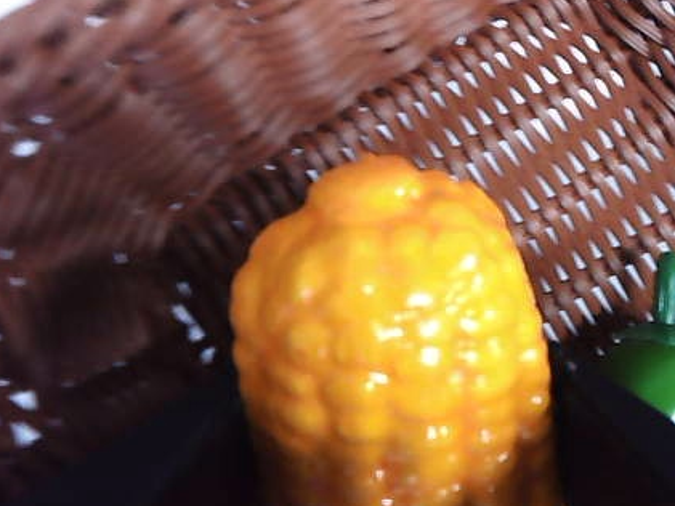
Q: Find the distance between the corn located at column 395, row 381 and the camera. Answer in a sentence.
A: I'd estimate 3.9 in.
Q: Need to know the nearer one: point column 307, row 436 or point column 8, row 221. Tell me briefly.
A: Point column 307, row 436, it seems.
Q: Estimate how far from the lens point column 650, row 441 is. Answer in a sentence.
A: It's roughly 3.6 in from the lens.
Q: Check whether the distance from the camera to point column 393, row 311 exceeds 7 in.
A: Nope
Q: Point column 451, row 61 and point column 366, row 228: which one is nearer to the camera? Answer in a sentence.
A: That would be point column 366, row 228.
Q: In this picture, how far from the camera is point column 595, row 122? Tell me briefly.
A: About 7.6 in from the camera.
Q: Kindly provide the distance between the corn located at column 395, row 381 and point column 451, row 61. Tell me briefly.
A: 4.7 in
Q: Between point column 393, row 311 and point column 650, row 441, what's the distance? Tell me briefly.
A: Roughly 1.4 in in a straight line.
